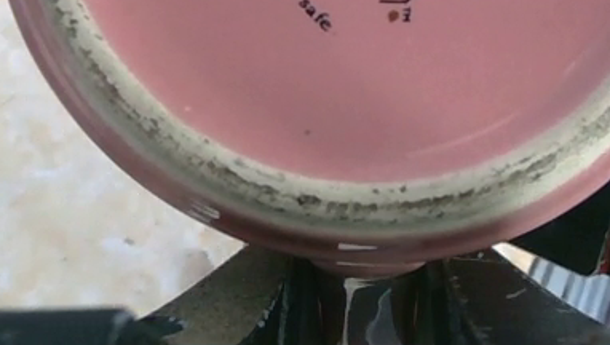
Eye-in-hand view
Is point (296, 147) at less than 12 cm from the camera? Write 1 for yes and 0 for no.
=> 1
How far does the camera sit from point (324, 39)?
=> 6.6 cm
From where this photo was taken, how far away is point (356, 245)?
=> 7.1 cm
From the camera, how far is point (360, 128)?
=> 6.7 cm
